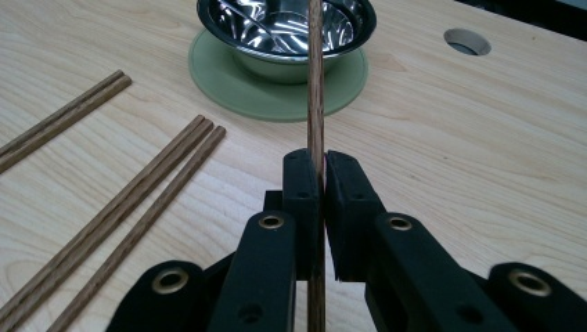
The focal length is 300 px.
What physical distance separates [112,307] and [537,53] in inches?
17.15

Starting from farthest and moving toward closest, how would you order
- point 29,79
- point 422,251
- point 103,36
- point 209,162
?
1. point 103,36
2. point 29,79
3. point 209,162
4. point 422,251

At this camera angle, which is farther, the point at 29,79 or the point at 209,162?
the point at 29,79

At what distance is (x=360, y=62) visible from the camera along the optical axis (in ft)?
0.91

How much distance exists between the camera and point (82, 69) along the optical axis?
24.8cm

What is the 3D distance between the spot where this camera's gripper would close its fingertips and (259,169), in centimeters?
9.9

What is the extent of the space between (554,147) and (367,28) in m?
0.18

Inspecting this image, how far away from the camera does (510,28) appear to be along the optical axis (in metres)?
0.34

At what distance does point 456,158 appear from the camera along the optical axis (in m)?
0.23

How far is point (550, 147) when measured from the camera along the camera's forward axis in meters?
0.24

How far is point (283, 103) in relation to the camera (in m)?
0.24

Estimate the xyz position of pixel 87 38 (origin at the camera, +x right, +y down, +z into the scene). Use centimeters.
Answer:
(-18.7, -11.7, 27.3)

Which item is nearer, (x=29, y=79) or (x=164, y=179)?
(x=164, y=179)

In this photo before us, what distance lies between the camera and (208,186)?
0.642 feet

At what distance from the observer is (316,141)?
4.35 inches

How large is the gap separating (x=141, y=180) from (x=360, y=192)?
15.6 centimetres

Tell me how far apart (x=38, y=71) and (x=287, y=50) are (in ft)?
0.67

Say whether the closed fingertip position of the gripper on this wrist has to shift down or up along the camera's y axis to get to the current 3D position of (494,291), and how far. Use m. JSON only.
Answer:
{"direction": "down", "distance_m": 0.018}

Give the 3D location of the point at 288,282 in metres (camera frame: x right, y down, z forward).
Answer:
(-0.001, 0.021, 0.055)

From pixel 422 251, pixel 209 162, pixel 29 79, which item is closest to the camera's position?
pixel 422 251

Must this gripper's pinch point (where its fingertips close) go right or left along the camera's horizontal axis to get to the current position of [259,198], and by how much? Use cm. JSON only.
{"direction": "left", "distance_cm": 3.0}

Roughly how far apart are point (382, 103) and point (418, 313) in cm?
22.5

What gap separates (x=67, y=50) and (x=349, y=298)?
302 millimetres

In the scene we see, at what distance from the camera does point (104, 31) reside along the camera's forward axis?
0.28 meters

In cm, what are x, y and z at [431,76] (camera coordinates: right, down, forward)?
(13.0, -8.3, 28.1)

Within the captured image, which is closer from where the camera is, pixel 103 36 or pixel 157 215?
pixel 157 215

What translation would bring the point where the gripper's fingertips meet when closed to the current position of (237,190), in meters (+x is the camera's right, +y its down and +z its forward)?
(-0.045, 0.009, 0.083)
